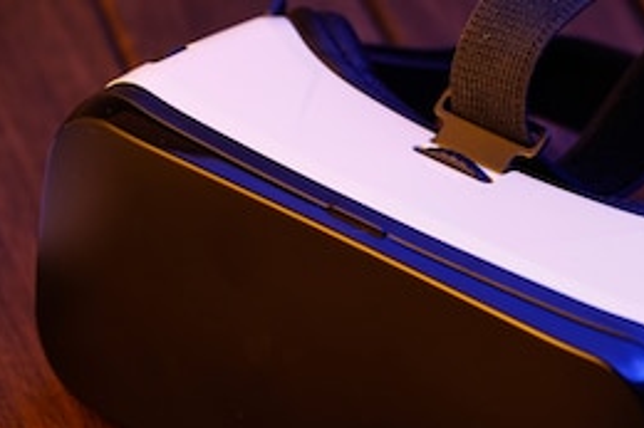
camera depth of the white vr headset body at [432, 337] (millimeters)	847
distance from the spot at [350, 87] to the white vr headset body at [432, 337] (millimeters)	90
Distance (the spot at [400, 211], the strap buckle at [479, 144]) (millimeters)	35
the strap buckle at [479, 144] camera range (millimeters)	880
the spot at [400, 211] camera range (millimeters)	859
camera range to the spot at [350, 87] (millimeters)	904
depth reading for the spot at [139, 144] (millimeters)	877
